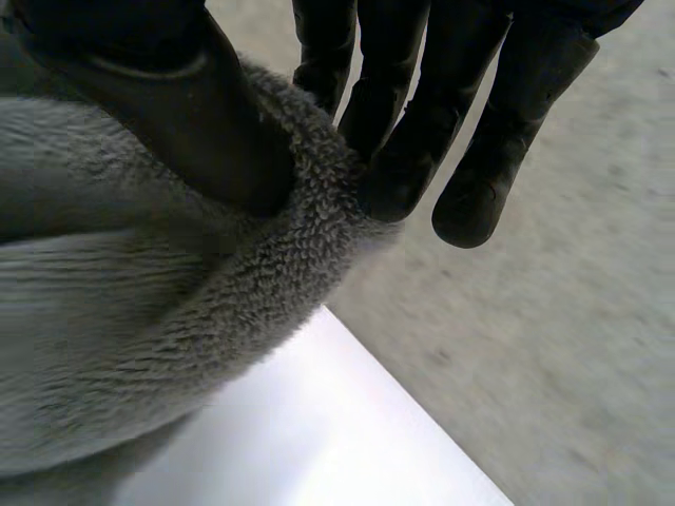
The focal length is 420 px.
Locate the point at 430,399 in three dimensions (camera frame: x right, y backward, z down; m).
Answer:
(0.140, -0.596, 0.215)

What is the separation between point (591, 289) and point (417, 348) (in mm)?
239

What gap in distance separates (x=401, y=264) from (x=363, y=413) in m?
0.222

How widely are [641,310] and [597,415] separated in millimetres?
141

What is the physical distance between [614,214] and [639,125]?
0.108 metres

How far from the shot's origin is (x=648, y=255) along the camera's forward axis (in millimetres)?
488

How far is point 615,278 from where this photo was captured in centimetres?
50.2

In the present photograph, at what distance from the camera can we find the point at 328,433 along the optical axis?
0.432 m

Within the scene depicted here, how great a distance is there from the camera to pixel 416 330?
606 millimetres

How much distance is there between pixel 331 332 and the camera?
59.4cm

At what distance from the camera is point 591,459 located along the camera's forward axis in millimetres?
513

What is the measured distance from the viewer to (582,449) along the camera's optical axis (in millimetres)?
517

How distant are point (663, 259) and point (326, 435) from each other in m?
0.437

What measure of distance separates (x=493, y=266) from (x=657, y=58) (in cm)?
30.7

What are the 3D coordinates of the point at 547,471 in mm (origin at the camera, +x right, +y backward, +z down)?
(277, -533, 288)

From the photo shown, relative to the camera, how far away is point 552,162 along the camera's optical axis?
0.531 meters

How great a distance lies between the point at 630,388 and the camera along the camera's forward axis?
496mm

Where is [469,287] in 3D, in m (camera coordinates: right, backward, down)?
(0.188, -0.574, 0.052)
